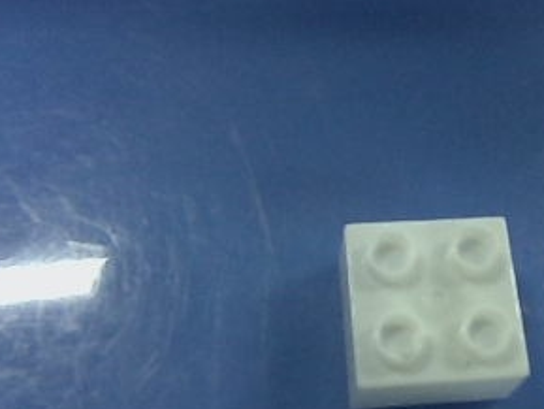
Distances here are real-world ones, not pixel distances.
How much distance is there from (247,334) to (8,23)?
0.093 metres

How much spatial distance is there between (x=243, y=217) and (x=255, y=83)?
0.110ft

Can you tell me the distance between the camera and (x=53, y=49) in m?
0.207

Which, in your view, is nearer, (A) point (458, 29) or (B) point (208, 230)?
(B) point (208, 230)

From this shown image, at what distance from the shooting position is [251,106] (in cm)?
20.0

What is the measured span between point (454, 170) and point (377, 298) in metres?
0.047

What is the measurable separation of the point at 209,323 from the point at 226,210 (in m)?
0.025

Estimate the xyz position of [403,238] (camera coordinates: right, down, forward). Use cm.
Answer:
(2.5, 0.6, 16.3)

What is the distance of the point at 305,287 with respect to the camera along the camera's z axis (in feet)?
0.597

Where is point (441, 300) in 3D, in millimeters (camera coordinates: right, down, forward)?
(31, 18, 159)

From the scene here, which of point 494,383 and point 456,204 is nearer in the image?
point 494,383

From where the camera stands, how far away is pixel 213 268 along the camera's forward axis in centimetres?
18.4

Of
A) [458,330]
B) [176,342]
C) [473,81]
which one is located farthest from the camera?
[473,81]

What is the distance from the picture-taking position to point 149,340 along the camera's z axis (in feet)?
0.583

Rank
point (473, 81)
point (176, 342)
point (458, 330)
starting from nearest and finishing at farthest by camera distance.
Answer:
point (458, 330), point (176, 342), point (473, 81)

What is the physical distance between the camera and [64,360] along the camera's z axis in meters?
0.177

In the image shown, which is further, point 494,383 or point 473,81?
point 473,81

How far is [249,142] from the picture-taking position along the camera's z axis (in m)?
0.196

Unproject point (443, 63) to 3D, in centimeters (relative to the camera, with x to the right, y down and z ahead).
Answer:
(4.1, -3.4, 20.5)

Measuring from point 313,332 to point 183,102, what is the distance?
2.40 inches

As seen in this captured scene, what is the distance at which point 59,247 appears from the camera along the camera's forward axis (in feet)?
0.612

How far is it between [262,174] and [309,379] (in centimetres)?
4.7

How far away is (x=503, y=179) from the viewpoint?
0.629 feet
